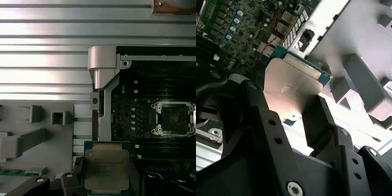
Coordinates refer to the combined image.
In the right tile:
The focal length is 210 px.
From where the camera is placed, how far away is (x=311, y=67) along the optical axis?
5.61 inches

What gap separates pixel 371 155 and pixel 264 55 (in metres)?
0.26

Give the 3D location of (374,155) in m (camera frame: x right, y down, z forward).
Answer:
(0.042, 0.030, 0.113)

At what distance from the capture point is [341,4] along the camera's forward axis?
32.8cm

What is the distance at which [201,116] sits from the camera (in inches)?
3.90

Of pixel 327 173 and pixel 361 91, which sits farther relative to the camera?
pixel 361 91

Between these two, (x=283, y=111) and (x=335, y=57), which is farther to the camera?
(x=335, y=57)

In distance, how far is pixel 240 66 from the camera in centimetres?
35.3

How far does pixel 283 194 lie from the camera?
5.9cm

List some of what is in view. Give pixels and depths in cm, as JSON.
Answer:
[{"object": "cpu", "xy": [292, 80], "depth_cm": 14.5}]

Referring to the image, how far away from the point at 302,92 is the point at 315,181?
0.271 ft

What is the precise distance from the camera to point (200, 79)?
0.09 metres

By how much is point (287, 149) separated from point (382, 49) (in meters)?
0.34

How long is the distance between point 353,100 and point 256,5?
0.832ft

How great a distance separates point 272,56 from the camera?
0.448 feet

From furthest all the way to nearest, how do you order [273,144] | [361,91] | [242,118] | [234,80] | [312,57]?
[312,57]
[361,91]
[234,80]
[242,118]
[273,144]

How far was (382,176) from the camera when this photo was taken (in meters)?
0.10

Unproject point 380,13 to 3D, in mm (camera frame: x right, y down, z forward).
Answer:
(131, -129, 335)
